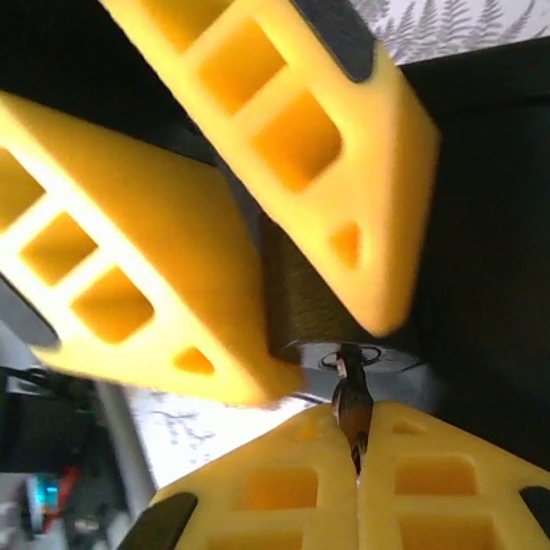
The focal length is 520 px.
The padlock at x=301, y=300: nearer than 1 cm to the end effector's fingertips? Answer yes or no. no
what correction lines the end effector up with the key at x=350, y=398? horizontal and vertical
Report lengths in cm. 0.1 left; 1.1 up
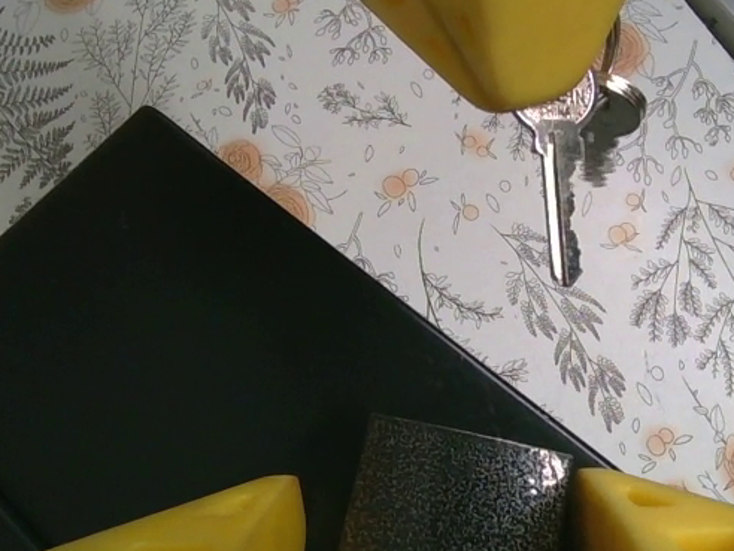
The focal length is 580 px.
The key: nearer than 8 cm to the end effector's fingertips? Answer yes or no. yes
